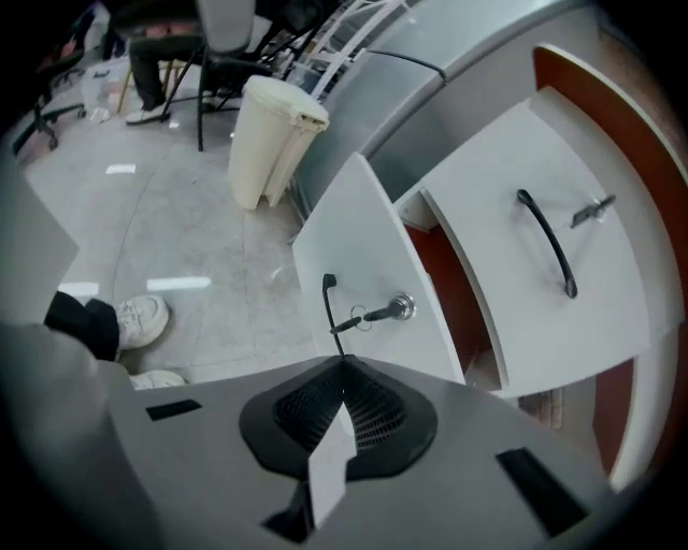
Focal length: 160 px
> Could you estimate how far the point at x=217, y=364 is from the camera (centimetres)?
32.2 cm
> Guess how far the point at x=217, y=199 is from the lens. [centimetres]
49.6 cm
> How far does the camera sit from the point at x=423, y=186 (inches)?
8.1 in
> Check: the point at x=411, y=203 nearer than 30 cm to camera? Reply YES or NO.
YES
